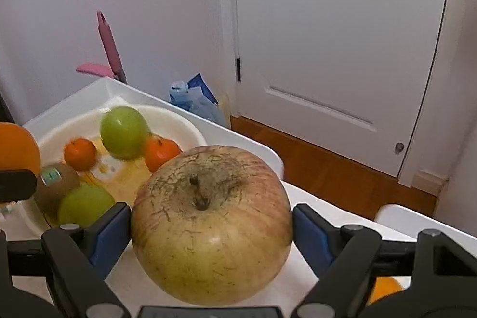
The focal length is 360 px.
The breadth of the large yellow-brown apple located at (210, 218) is about 6 cm.
Out of the orange located at (2, 146) and the large yellow-brown apple located at (210, 218), closest to the camera is the large yellow-brown apple.
